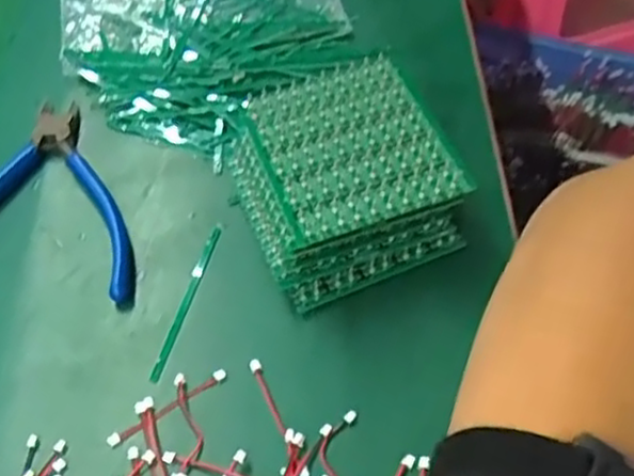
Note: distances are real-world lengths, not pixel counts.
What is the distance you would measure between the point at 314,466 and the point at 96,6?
344 millimetres

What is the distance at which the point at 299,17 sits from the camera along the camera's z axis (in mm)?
477

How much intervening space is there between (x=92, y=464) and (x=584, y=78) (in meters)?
0.945

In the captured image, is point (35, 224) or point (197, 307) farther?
point (35, 224)

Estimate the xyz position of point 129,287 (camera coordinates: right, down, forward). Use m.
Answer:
(-0.092, 0.024, 0.367)

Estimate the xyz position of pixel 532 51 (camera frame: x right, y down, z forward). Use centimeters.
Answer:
(29.0, -25.2, 105.8)

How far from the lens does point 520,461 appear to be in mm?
251

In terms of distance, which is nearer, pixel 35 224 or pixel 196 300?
pixel 196 300

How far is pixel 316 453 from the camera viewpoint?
31.6 cm

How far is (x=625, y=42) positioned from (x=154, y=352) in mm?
1362

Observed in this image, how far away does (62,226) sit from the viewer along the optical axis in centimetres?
40.3

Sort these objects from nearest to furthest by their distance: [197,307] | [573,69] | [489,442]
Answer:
1. [489,442]
2. [197,307]
3. [573,69]

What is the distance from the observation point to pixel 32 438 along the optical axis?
32.3 cm

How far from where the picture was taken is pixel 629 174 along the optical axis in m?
0.332

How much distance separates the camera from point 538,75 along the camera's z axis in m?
1.078

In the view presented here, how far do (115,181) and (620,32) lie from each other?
125.7 centimetres

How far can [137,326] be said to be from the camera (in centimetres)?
36.1

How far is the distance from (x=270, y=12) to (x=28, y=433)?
296mm

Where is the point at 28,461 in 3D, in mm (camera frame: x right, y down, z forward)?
(-124, 96, 318)

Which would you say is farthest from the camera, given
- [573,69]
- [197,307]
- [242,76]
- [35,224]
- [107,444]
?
[573,69]

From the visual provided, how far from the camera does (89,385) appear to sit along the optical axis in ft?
1.121
